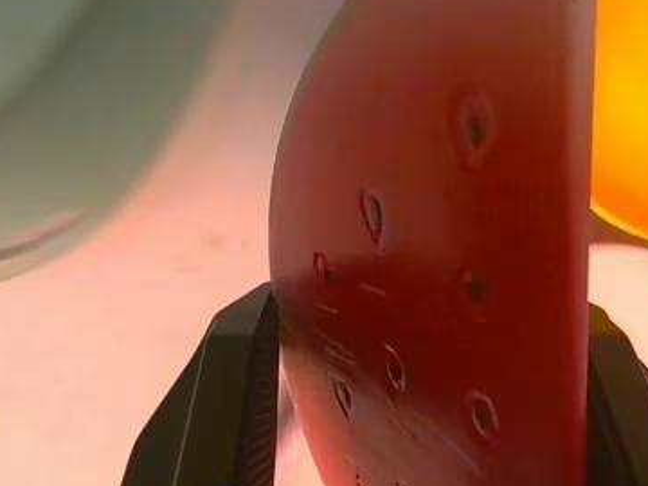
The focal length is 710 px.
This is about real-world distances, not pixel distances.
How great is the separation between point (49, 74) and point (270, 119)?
0.05m

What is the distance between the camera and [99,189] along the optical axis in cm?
16.9

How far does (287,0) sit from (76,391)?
113mm

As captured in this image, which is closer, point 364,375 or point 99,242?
point 364,375

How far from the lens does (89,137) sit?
16.4 cm

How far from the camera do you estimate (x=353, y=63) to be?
0.09 m

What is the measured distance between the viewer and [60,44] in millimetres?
154

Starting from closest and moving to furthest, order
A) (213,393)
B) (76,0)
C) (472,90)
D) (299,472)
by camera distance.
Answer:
(472,90)
(213,393)
(76,0)
(299,472)

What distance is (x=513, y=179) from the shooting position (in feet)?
0.22

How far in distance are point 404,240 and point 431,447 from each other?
29mm

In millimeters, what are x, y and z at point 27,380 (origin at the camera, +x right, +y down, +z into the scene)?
(-76, 35, 182)

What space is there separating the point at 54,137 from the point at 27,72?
0.01 meters

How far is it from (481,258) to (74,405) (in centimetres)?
14.7

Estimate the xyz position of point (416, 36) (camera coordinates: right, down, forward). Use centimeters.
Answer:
(1.0, -2.2, 7.5)

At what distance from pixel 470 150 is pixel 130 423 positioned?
0.504 feet

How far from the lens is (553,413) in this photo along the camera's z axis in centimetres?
7.4

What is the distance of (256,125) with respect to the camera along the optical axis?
0.582 feet

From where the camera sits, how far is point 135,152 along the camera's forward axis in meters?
0.17

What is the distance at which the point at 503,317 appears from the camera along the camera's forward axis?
0.07 m

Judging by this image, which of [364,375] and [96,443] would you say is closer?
[364,375]

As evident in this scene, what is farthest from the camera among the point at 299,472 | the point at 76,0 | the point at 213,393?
the point at 299,472

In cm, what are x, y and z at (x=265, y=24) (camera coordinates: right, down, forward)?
(-1.4, -5.1, 16.9)

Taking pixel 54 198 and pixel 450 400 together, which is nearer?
pixel 450 400
